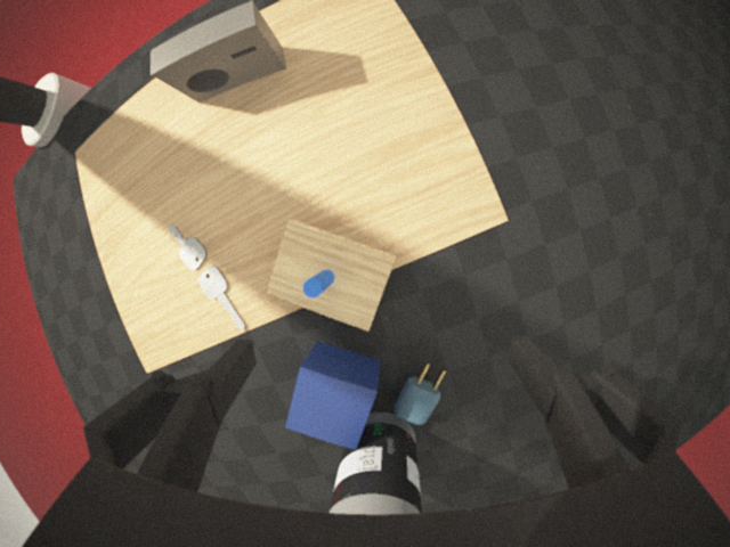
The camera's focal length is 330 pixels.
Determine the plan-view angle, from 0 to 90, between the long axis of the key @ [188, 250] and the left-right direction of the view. 45 deg
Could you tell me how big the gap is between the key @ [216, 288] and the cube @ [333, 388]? 6 centimeters
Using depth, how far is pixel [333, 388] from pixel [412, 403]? 6 centimeters
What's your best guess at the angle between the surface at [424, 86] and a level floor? 0 deg
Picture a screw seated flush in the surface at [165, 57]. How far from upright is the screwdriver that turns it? 0 deg
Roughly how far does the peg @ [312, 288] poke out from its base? 4 centimeters
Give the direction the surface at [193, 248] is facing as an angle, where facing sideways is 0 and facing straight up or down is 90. 89 deg
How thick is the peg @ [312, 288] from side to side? 1 centimeter
